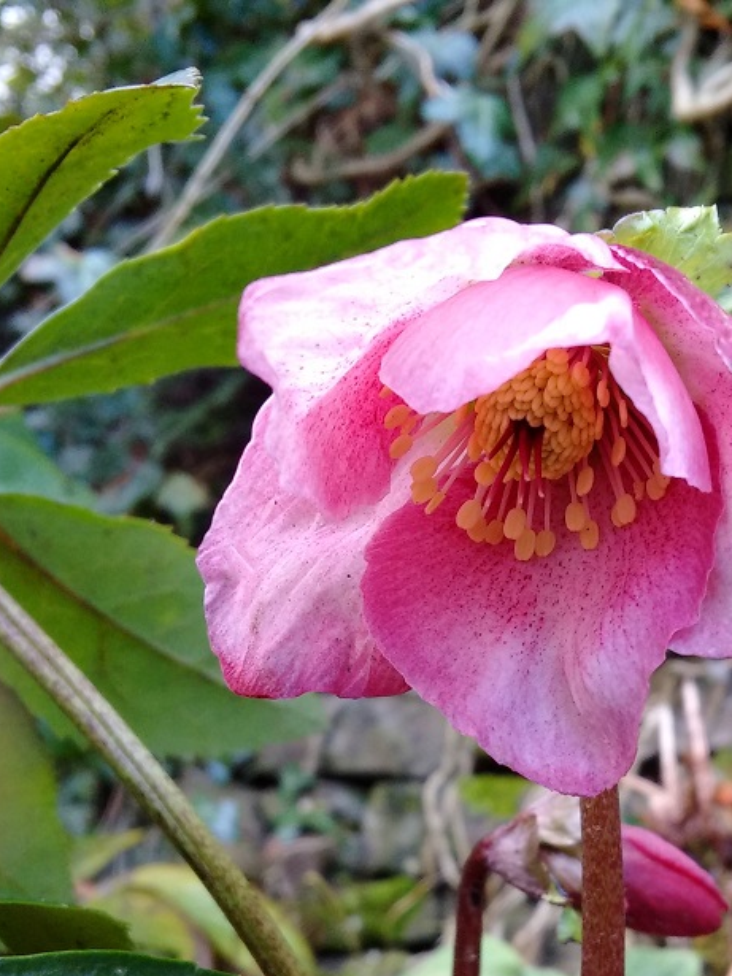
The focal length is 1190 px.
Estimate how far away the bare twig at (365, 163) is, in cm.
82.0
